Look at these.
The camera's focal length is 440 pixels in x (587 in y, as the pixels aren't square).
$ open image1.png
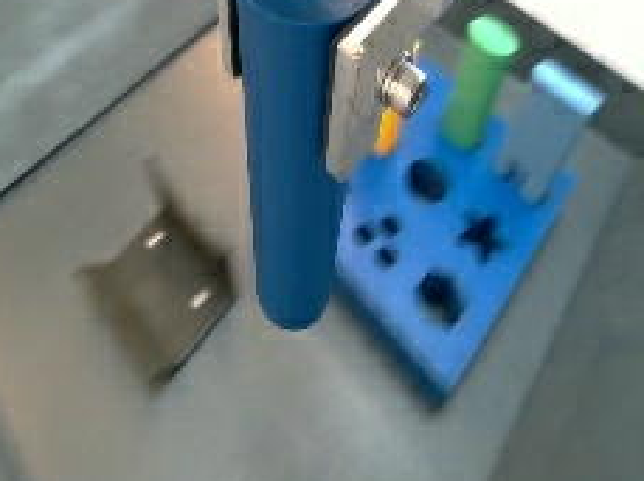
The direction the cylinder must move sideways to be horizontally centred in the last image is left.
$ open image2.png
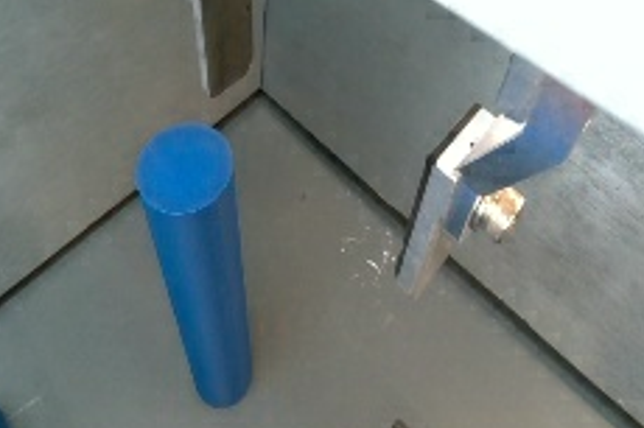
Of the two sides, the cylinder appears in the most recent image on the left.
